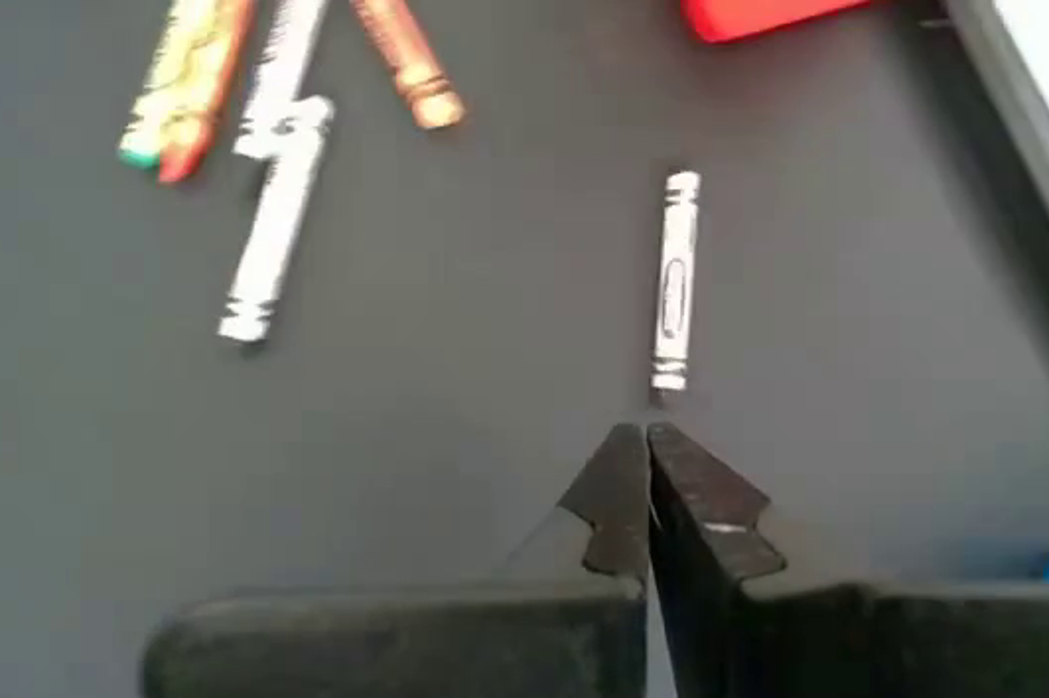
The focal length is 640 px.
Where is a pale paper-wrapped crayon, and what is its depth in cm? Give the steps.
Location: (675, 284)
Edge pixels: (668, 391), (684, 171)
Size in pixels = √((684 − 668)² + (391 − 171)²) = 221 px
True size ≈ 8.2 cm
Depth = focal length × true size / size in pixels = 640 × 8.2 / 221 = 23.7 cm
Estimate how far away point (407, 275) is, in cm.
20.7
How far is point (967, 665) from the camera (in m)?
0.039
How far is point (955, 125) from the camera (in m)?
0.271
